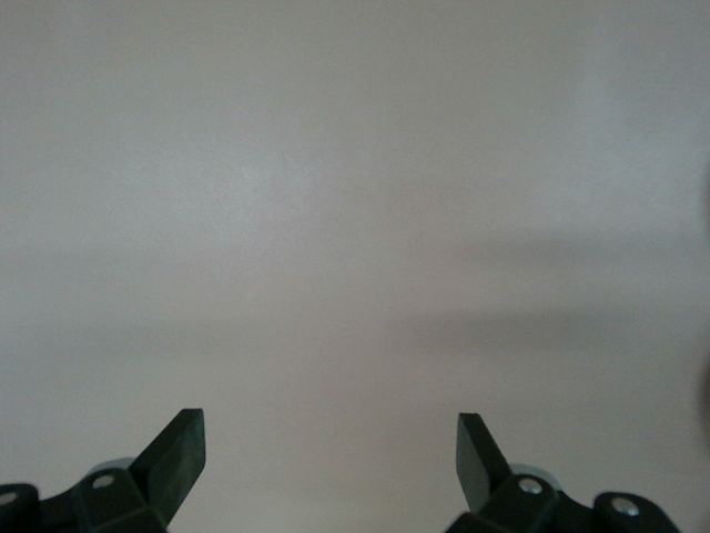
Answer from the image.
Q1. Tell me how far into the scene the point at (571, 329) sits, measured from the camera. (Unit: inches) No need to be exact.
A1. 17

Q2. Give the depth of the point at (554, 118) relative to the camera. (Unit: inches) No need to be exact.
A2. 16

Q3. Depth-wise, the point at (150, 501) or the point at (175, 240): which comes first?
A3. point at (150, 501)

